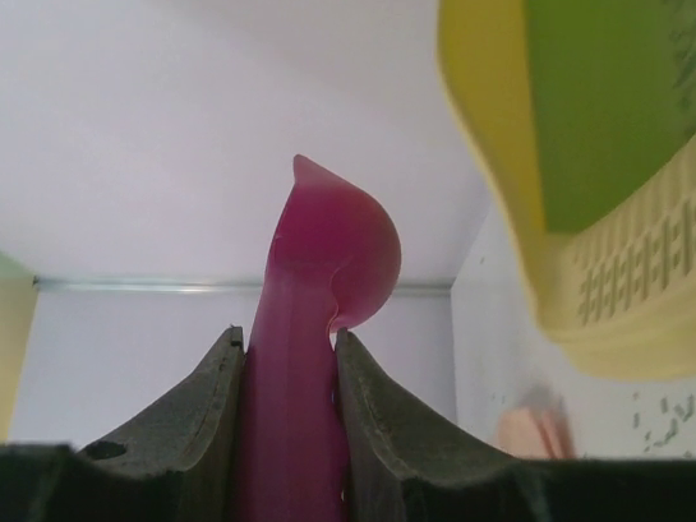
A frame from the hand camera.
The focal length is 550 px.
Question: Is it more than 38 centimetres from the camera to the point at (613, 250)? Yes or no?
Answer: No.

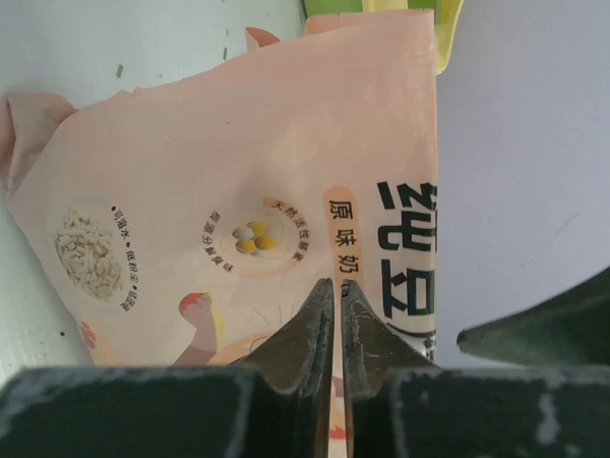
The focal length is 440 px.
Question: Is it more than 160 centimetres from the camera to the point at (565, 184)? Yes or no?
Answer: No.

